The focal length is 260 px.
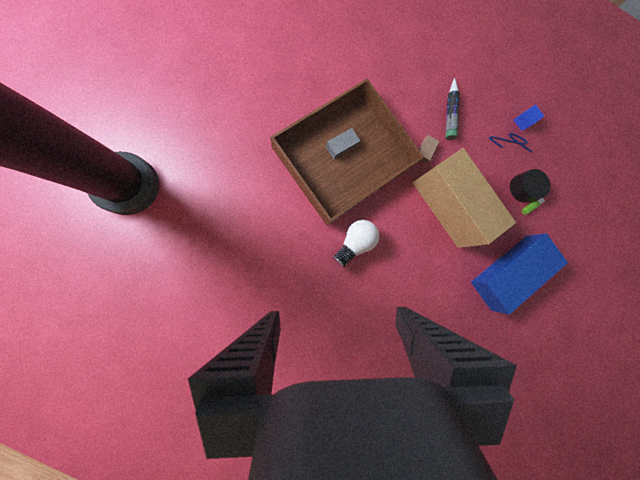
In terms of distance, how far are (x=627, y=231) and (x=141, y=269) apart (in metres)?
0.839

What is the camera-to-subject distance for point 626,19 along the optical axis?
0.535m

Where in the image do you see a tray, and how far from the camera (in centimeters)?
(353, 165), 42.8 centimeters

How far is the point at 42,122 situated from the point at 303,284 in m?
0.323

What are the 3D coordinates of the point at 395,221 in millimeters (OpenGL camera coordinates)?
(125, 30, -430)

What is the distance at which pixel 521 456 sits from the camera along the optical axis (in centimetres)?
41.5

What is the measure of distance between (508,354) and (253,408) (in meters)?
0.504

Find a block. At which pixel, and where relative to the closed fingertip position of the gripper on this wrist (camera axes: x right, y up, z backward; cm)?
(342, 143), offset (2.6, 19.3, -27.8)

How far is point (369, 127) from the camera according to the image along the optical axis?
0.439 meters

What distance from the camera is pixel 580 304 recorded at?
45.6cm

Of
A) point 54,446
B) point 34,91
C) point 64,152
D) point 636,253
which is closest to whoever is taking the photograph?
point 64,152

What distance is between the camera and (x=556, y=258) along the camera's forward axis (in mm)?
416

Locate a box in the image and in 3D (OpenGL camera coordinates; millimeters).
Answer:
[464, 202], at (206, 54, -370)

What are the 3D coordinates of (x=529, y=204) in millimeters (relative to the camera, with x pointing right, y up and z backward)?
(368, 62, -456)

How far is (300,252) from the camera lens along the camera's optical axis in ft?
1.332

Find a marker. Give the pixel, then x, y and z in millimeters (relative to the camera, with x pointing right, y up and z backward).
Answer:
(452, 112), at (228, 219, -444)

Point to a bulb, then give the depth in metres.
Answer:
(357, 242), 0.375 metres

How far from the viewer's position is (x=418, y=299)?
421 mm

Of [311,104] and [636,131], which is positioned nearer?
[311,104]

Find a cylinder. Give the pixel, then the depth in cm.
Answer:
(530, 186), 43.7 cm

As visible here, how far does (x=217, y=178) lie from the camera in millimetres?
403

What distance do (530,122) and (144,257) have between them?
0.673 metres

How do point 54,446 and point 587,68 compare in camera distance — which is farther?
point 587,68
